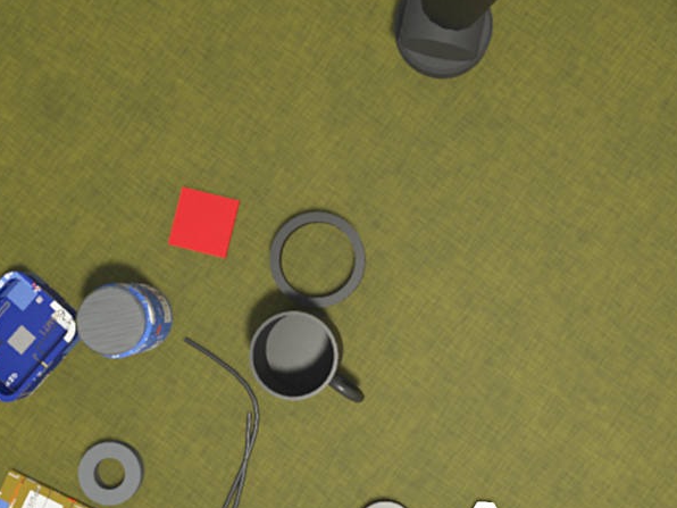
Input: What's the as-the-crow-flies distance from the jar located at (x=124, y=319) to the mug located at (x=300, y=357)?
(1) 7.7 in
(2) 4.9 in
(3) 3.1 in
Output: 1
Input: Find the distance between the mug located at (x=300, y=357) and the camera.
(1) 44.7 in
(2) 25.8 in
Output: 1
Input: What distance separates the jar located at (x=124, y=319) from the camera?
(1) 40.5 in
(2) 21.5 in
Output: 1
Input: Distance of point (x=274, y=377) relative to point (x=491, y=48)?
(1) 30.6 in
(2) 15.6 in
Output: 2
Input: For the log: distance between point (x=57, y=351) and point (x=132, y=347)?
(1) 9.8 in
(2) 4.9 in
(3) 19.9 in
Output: 2
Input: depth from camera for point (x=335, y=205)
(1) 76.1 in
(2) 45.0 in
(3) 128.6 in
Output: 2
